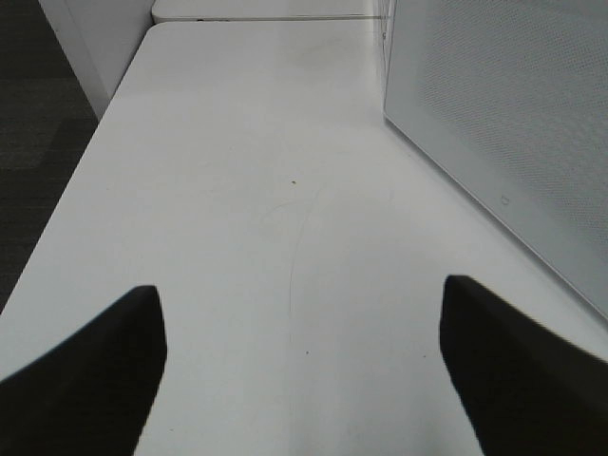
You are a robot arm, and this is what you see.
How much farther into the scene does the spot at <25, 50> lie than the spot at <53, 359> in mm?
By about 1940 millimeters.
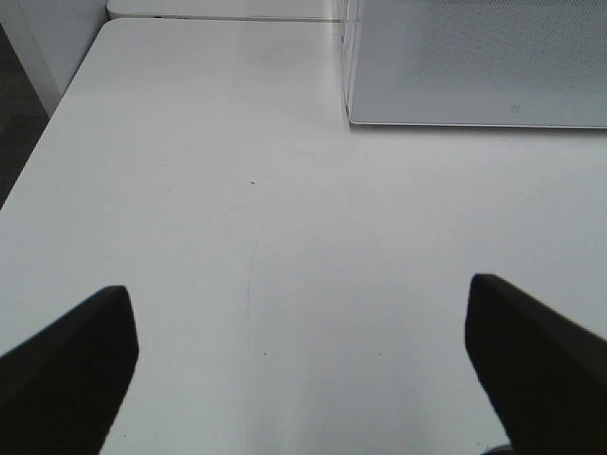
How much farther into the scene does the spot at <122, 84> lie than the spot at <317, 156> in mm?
By about 85 millimeters.
